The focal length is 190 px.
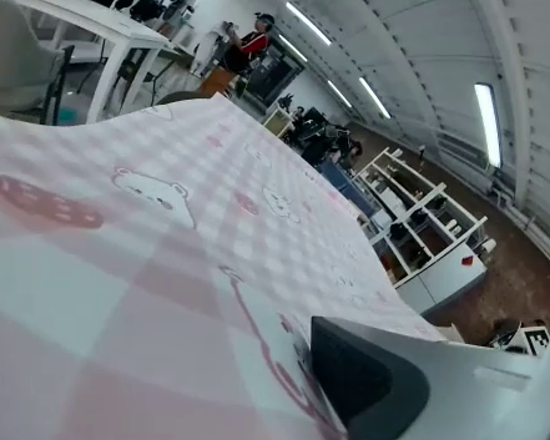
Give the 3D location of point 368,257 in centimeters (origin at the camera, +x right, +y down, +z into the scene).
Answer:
(26.9, 10.8, 49.6)

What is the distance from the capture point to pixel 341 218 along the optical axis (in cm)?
56.1

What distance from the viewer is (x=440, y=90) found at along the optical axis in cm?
191.1

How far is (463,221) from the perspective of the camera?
85.39 inches

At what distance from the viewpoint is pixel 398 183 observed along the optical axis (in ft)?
10.810

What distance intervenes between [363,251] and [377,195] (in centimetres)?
369.4

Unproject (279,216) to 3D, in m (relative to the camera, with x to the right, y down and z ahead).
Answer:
(0.008, -0.006, 0.296)

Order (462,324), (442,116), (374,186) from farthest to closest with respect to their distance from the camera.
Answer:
(374,186) → (442,116) → (462,324)

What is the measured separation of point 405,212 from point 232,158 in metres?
3.497

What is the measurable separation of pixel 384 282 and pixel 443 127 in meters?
4.050

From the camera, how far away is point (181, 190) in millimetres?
184

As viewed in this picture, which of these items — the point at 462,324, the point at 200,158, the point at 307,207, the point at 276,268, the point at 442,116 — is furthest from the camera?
the point at 442,116

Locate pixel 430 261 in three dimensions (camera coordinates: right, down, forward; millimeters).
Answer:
(2249, 587, 2162)

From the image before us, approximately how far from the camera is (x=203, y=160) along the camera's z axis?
253mm

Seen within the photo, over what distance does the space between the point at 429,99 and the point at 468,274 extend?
9.679ft

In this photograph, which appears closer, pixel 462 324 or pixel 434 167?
pixel 462 324

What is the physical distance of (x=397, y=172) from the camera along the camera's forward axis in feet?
11.586

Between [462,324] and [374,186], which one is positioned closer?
[462,324]

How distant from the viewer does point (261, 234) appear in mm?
226

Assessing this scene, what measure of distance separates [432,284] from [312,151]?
262.0 centimetres

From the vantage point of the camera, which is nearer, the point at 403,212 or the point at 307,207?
the point at 307,207

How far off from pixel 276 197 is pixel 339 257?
16.7 centimetres

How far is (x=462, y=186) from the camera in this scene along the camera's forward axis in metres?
2.581
